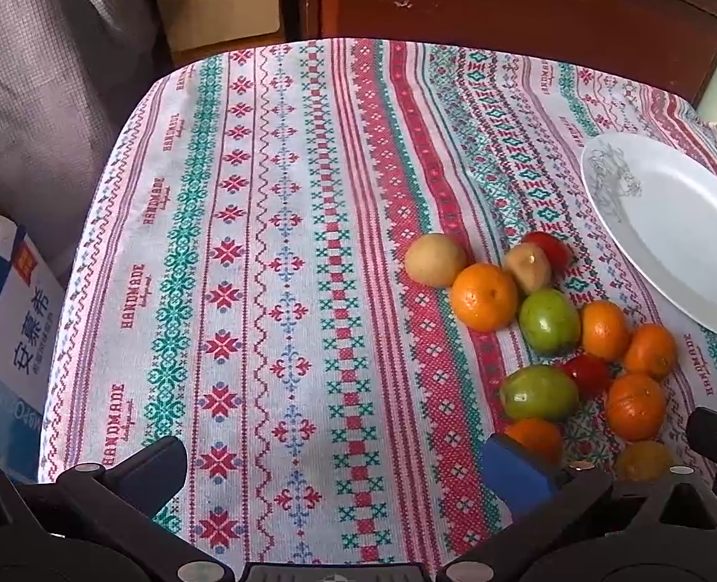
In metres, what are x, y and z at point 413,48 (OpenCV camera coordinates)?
(0.046, -0.200, 0.337)

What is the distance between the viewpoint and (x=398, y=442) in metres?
0.184

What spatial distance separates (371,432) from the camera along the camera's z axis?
186 mm

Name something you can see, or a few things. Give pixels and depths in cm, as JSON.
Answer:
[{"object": "tablecloth", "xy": [273, 273], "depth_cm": 23.3}, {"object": "empty white plate", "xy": [683, 236], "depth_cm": 27.5}]

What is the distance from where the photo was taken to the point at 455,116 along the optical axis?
32.6cm

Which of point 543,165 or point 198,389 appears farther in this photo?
point 543,165

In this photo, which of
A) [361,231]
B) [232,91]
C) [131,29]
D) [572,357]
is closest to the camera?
[572,357]

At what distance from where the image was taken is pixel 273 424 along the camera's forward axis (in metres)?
0.185

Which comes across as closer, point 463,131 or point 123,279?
point 123,279

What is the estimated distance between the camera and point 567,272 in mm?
248

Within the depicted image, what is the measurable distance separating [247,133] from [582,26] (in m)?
0.313

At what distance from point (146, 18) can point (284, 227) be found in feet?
1.095

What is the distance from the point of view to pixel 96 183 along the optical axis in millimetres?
425

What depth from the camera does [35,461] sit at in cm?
35.0

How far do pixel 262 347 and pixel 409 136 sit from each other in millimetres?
187

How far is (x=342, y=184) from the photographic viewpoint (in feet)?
0.904

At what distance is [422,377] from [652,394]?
11.1 centimetres

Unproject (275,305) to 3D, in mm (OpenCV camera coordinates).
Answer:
(-40, 7, 221)
